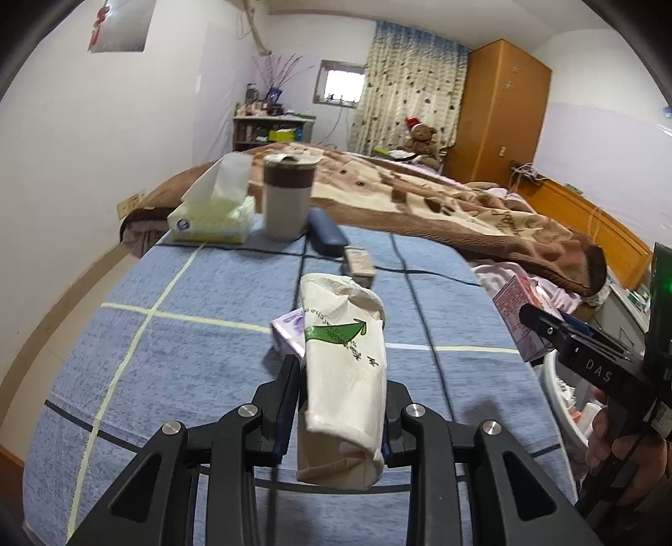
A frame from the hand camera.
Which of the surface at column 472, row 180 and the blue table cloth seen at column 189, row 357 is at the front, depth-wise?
the blue table cloth seen at column 189, row 357
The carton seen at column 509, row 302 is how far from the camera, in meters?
0.190 m
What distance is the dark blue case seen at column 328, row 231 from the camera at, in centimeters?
41.7 cm
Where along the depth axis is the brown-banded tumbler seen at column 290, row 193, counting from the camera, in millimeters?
368 mm
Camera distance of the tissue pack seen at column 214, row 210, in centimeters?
35.3 cm
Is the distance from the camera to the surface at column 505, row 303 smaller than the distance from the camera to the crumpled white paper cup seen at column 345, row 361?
no
